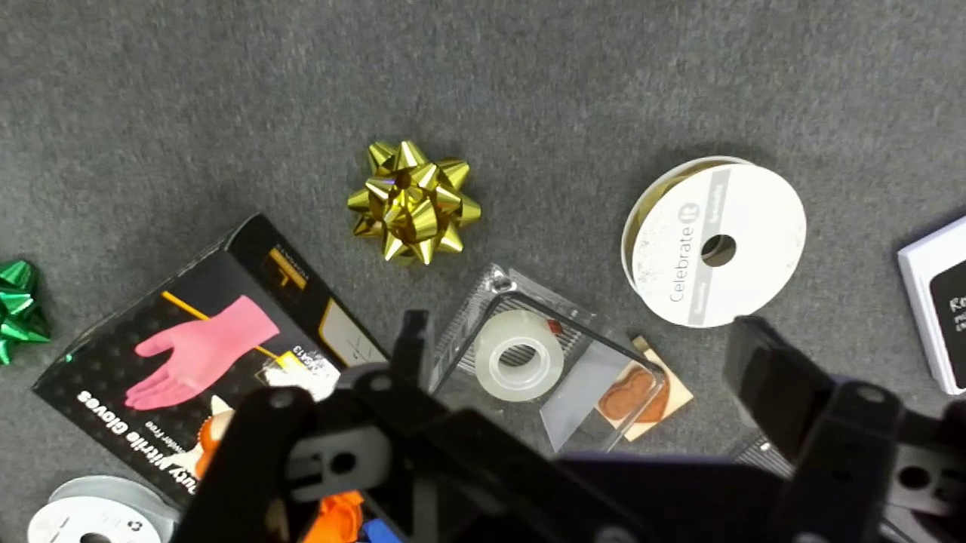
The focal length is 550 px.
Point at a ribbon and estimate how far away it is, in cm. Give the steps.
Position in the image: (713, 219)
Edge pixels: (647, 305), (778, 174)
Span in pixels = √((778 − 647)² + (305 − 174)²) = 185 px
True span ≈ 9.9 cm
Depth = focal length × true span ÷ span in pixels = 550 × 9.9 ÷ 185 = 29.4 cm
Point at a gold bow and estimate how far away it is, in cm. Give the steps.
Position in the image: (413, 207)
Edge pixels: (364, 189), (466, 225)
Span in pixels = √((466 − 364)² + (225 − 189)²) = 108 px
True span ≈ 5.7 cm
Depth = focal length × true span ÷ span in pixels = 550 × 5.7 ÷ 108 = 29.0 cm
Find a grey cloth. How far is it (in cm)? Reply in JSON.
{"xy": [558, 91], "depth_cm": 29.0}
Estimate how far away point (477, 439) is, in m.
0.090
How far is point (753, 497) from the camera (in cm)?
8.7
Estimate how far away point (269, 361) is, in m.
0.277
